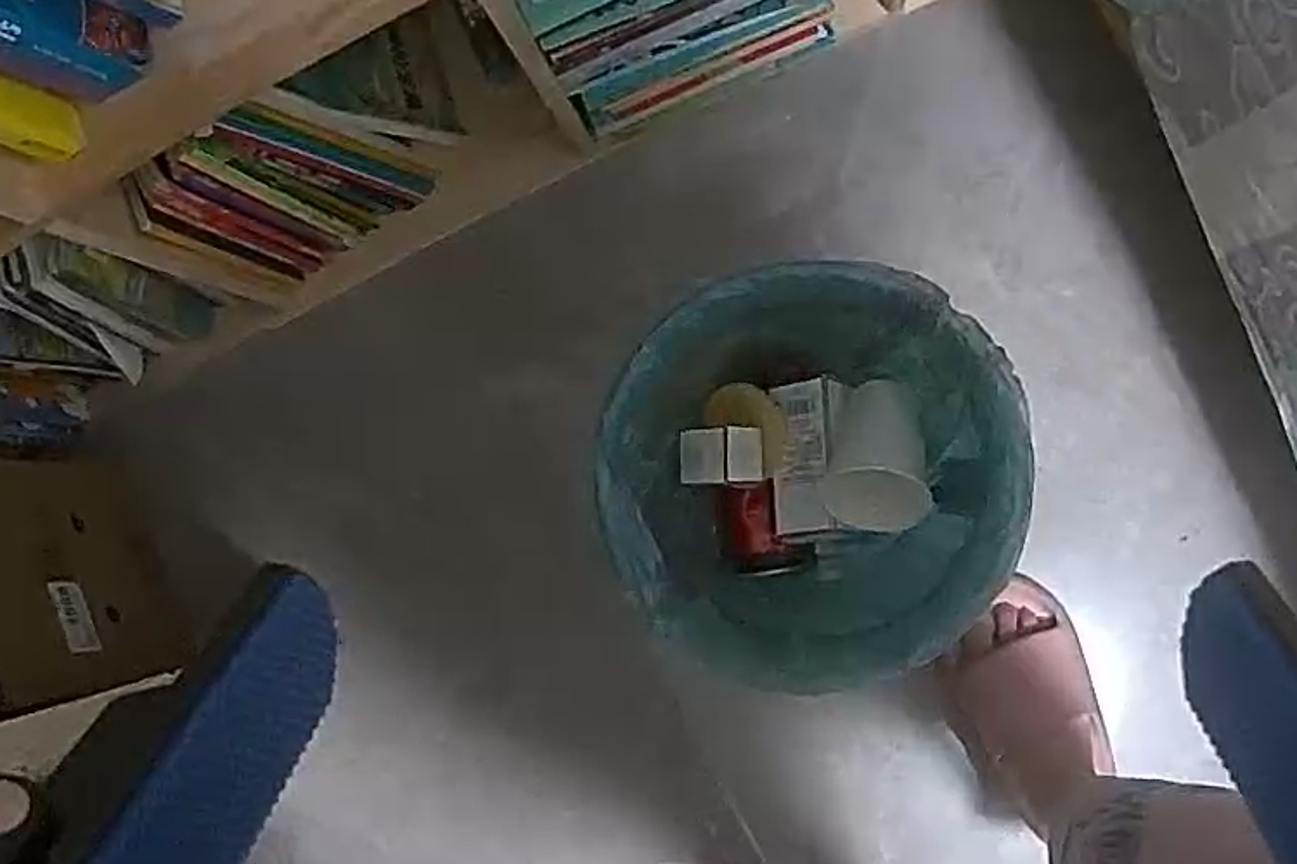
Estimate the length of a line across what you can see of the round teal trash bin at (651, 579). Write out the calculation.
Actual size ≈ 24.7 cm
Edge pixels: (595, 493), (1034, 462)
Size in the image = √((1034 - 595)² + (493 - 462)²) = 440 px
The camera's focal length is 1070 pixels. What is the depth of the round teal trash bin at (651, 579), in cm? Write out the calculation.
Depth = focal length × actual size / size in the image = 1070 × 24.7 / 440 = 60.1 cm
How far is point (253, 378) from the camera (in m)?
0.867
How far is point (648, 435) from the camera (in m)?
0.636
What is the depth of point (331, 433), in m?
0.861
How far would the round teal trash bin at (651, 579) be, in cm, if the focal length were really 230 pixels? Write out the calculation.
Depth = focal length × actual size / size in the image = 230 × 24.7 / 440 = 12.9 cm
